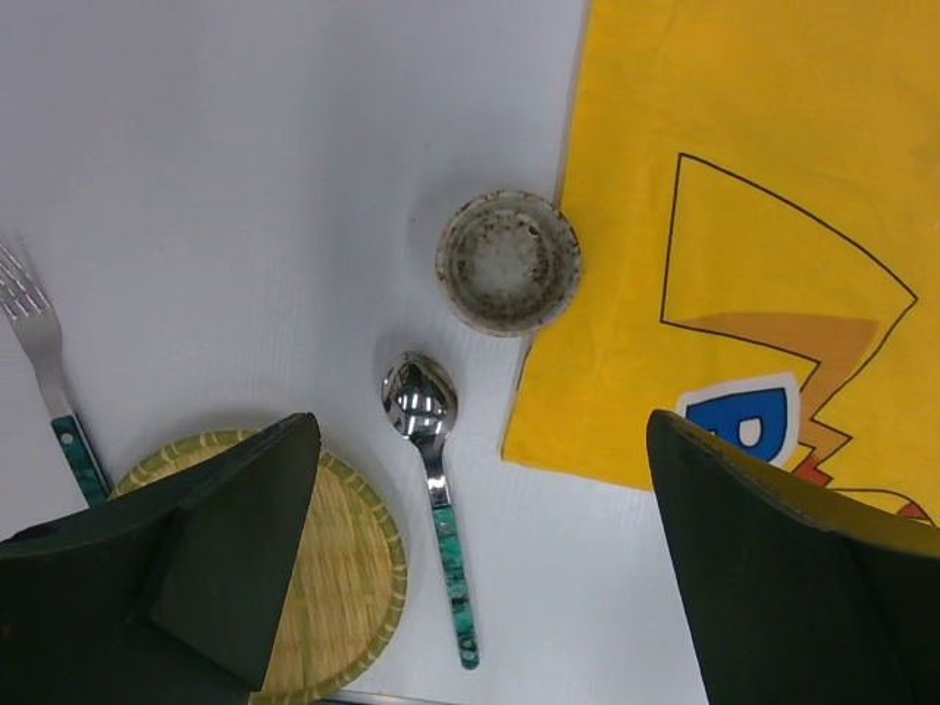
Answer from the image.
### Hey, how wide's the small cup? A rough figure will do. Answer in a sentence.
For the small cup, the width is 71 mm.

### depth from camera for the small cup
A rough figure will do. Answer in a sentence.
Relative to the camera, the small cup sits at a depth of 315 mm.

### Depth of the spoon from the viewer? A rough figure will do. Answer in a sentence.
The camera is separated from the spoon by 336 mm.

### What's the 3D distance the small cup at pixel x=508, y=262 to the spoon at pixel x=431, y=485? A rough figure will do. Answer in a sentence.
The actual distance between the small cup and the spoon is close to 136 mm.

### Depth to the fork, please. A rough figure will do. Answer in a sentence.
The distance from the camera to the fork is 319 mm.

